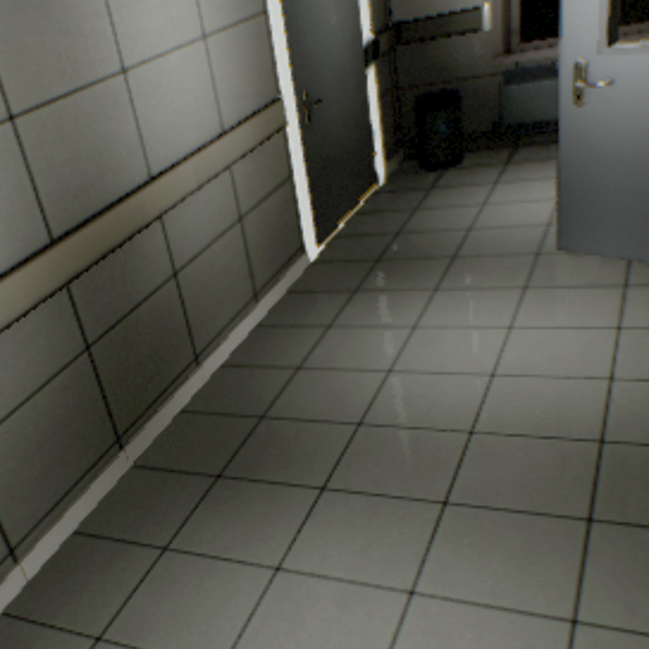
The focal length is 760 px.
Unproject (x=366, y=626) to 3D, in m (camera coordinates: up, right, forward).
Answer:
(-1.01, 0.13, 2.47)

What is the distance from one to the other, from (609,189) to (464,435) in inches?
76.9

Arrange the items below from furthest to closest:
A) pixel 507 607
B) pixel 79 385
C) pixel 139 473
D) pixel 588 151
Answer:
pixel 588 151 > pixel 139 473 > pixel 79 385 > pixel 507 607

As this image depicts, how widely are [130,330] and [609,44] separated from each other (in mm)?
2831

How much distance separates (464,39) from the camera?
7.15 meters

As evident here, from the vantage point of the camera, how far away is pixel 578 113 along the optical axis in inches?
183

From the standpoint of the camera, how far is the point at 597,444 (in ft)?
10.6

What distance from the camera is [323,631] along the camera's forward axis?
2.47 metres

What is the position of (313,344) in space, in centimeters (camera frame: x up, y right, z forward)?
(-14, -9, 444)

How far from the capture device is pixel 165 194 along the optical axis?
3782 millimetres

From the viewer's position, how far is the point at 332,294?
5.05 metres

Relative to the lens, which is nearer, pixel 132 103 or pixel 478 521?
pixel 478 521

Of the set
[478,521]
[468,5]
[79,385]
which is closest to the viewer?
[478,521]

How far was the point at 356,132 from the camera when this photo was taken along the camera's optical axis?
6.48 metres

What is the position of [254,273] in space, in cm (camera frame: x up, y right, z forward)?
(29, -47, 482)

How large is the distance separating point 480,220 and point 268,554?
360 cm

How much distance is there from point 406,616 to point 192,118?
109 inches

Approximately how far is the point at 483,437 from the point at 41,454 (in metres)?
1.87

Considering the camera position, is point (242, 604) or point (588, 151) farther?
point (588, 151)

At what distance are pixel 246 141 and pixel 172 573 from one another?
2.68 meters

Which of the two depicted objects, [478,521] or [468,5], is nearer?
[478,521]

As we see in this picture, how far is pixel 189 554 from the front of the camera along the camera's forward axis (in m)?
2.89

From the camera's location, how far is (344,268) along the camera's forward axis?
5432 mm
